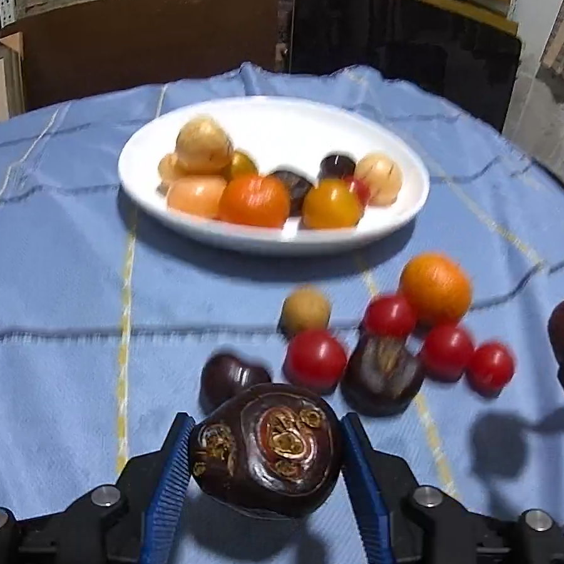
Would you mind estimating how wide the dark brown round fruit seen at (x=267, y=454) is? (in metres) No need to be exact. 0.04 metres.
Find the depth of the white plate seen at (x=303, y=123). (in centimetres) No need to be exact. 37 centimetres.
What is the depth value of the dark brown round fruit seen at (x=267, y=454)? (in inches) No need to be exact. 4 inches.
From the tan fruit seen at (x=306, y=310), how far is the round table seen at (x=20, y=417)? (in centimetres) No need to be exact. 17 centimetres.
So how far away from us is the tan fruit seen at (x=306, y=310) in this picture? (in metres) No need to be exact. 0.20 metres.
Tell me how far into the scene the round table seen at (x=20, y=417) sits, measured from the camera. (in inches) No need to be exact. 7 inches.
